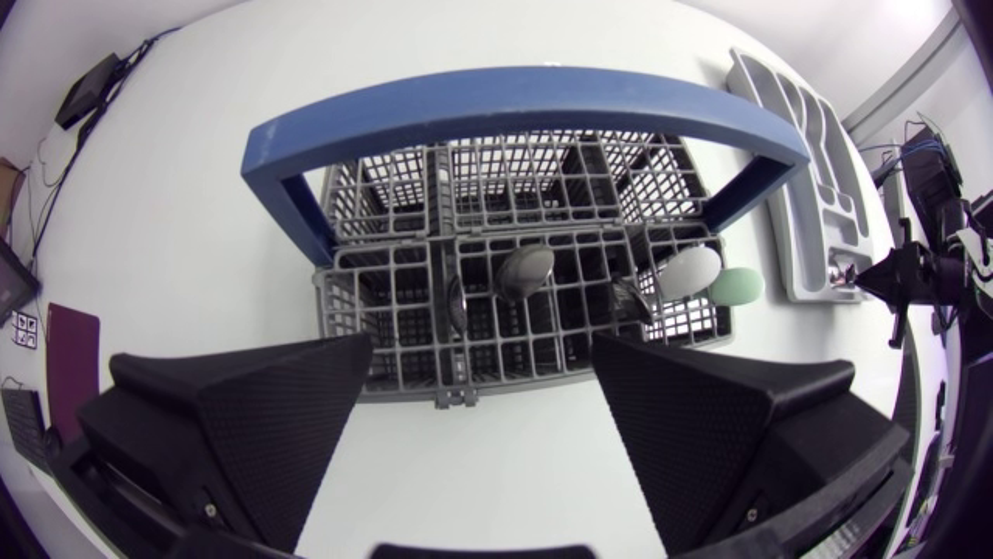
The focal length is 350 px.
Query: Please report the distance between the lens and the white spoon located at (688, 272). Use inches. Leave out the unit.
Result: 5.7
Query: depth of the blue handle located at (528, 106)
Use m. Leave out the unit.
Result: 0.074
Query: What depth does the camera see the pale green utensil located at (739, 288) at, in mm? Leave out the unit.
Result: 149
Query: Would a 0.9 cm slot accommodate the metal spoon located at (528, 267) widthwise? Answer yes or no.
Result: no
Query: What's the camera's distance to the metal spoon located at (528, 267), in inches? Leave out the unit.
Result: 5.5
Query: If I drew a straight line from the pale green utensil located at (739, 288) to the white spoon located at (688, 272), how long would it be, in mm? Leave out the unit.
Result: 40
